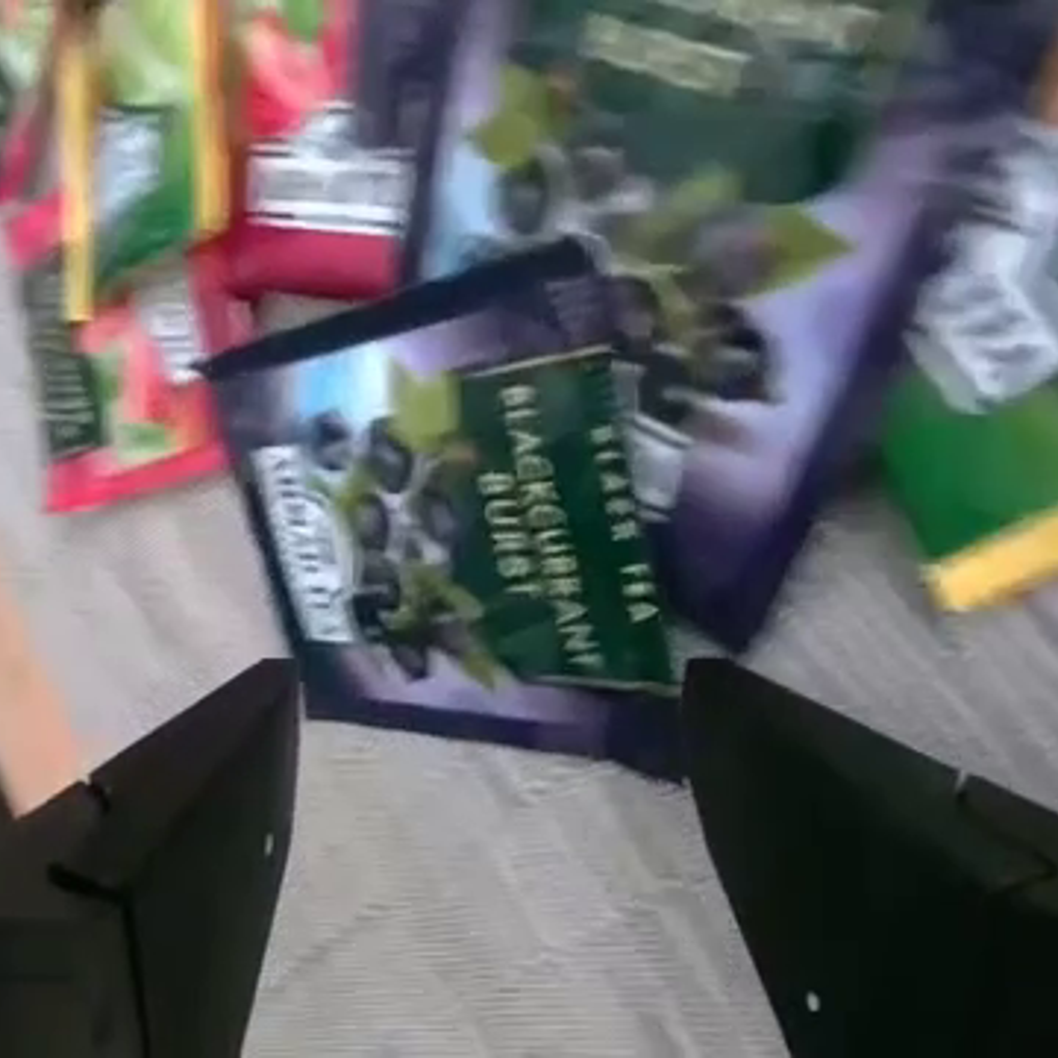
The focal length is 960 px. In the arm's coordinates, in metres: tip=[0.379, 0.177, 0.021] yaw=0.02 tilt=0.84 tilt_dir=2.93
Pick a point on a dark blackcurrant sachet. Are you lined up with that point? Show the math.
Dark blackcurrant sachet: pixel (471, 515)
Spot straight below the gripper: (573, 672)
Offset right in the image ≈ -0.016 m
Offset up in the image ≈ 0.018 m
Image right, in the arm's axes = (cos(yaw), sin(yaw)) = (cos(0.02), sin(0.02)) = (1.000, 0.020)
Image up, in the arm's axes = (-sin(yaw), cos(yaw)) = (-0.020, 1.000)
Move = offset right * image right + offset up * image up = -0.016 * (1.000, 0.020) + 0.018 * (-0.020, 1.000) = (-0.016, 0.018) m
New position = tip + move = (0.379, 0.177) + (-0.016, 0.018) = (0.363, 0.195) m
Distance to move = sqrt((-0.016)^2 + 0.018^2) = 0.024 m
Lined up (within 0.02 m)? 0.024 >= 0.02, so no
